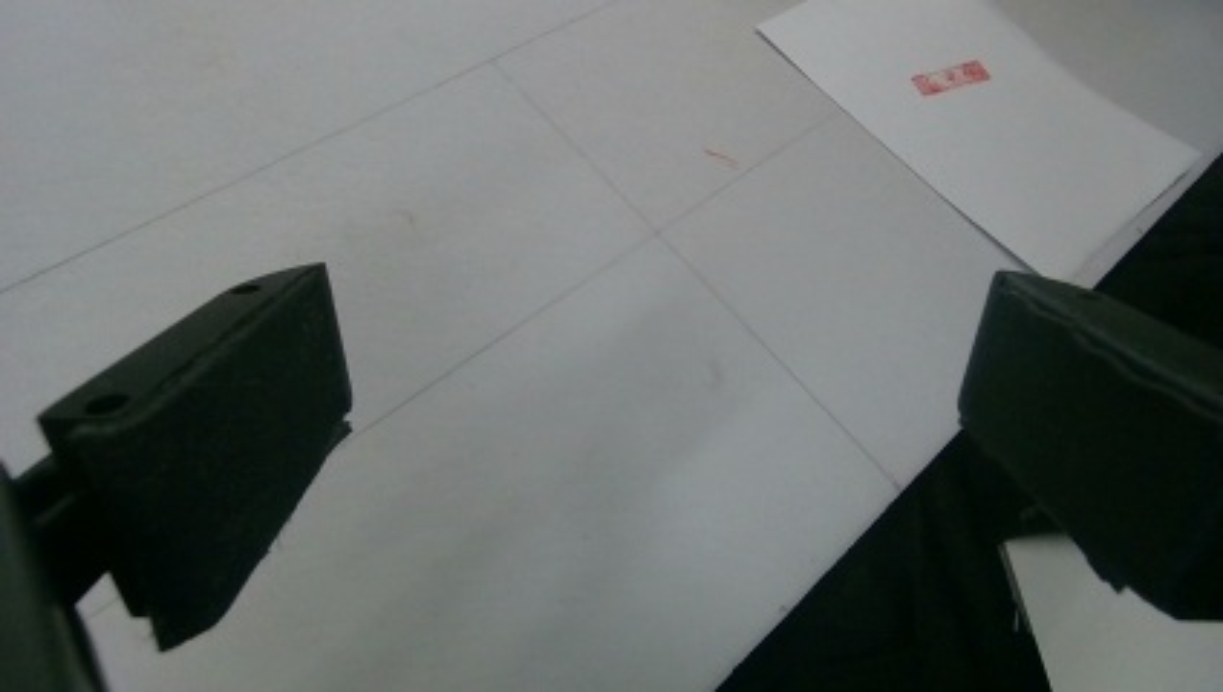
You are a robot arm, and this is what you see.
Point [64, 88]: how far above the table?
0 millimeters
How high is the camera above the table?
165 millimeters
